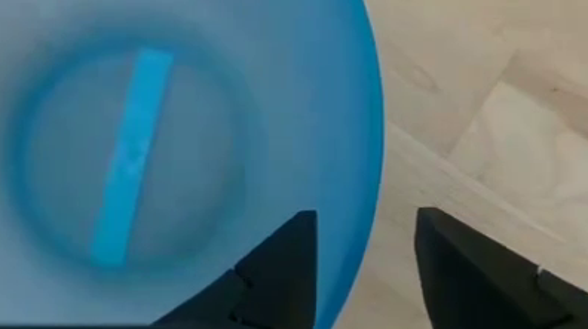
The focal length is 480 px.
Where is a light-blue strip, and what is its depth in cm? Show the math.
Pixel: (131, 157)
Edge pixels: (105, 265), (156, 49)
Size in the image = sqrt((156 - 105)^2 + (265 - 49)^2) = 222 px
Real size ≈ 7.6 cm
Depth = focal length * real size / size in the image = 480 * 7.6 / 222 = 16.4 cm
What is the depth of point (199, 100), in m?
0.163
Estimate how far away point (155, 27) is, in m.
0.161
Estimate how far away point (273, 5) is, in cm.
15.0
